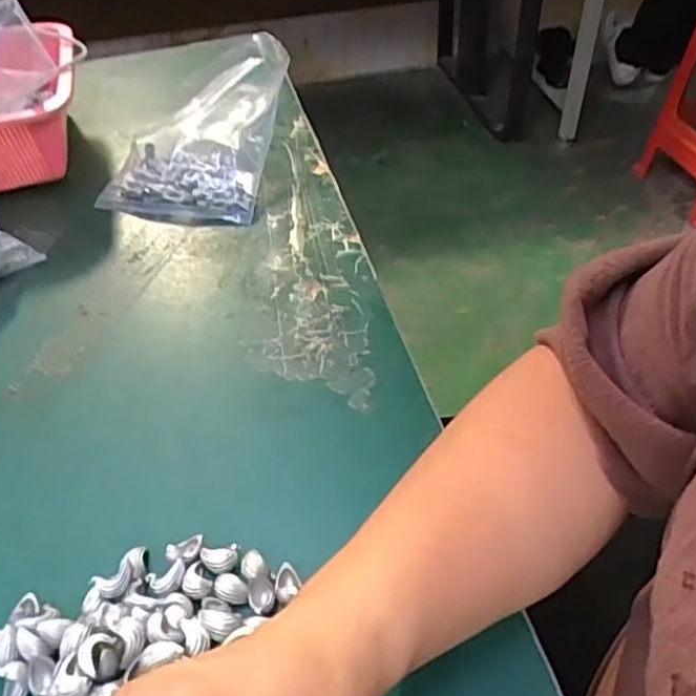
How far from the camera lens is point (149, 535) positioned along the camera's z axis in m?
0.353

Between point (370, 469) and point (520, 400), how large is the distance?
0.314ft

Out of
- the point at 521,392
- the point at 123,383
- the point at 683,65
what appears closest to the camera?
the point at 521,392

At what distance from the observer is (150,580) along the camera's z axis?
32.2cm

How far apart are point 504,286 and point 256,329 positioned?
3.998 feet

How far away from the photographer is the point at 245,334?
0.448m

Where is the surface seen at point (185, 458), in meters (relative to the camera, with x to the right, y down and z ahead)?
(-0.095, 0.064, 0.384)

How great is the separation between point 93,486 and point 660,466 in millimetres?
295

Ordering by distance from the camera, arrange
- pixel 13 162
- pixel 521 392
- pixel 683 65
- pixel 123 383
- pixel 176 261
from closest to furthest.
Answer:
pixel 521 392
pixel 123 383
pixel 176 261
pixel 13 162
pixel 683 65

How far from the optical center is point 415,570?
244mm

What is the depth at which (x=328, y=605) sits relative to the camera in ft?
0.762

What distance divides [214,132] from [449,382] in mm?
880

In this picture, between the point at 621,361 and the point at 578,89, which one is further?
the point at 578,89

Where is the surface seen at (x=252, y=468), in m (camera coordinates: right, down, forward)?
(-0.054, 0.068, 0.374)

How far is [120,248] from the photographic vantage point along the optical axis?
20.56 inches

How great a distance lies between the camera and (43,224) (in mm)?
557

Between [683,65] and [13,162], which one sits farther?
[683,65]

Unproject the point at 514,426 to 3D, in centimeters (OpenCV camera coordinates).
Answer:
(7.7, 3.6, 30.4)

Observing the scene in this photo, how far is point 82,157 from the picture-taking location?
62.2 cm

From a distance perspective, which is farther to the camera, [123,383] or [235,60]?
[235,60]

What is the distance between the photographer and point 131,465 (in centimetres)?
38.3

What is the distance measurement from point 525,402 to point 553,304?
128.2cm

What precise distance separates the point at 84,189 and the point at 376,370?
1.131 ft
